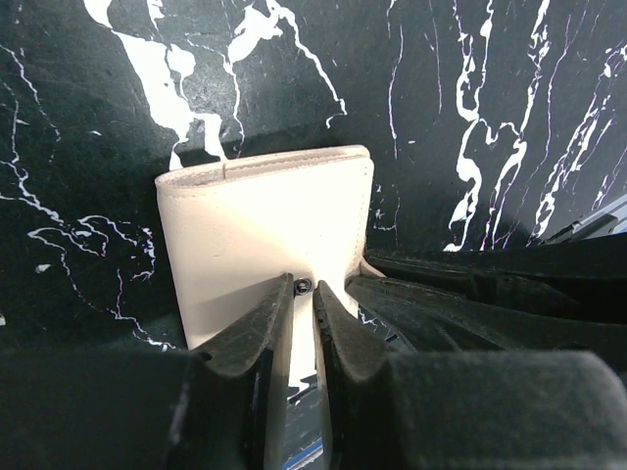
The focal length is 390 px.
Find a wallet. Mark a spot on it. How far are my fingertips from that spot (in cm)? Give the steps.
Where the fingertips would meet: pixel (301, 286), depth ≈ 14.9 cm
Wallet: pixel (253, 219), depth ≈ 12.6 cm
Ahead = object depth − fingertip depth = 12.6 − 14.9 = -2.3 cm
Right of the fingertips ≈ -1.5 cm
Down from the fingertips ≈ -2.5 cm
Straight-line distance = √(ahead² + right² + down²) = √((-2.3)² + (-1.5)² + (-2.5)²) = 3.7 cm
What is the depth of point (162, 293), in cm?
14.1
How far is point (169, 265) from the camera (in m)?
0.137
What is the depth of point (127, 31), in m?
0.098
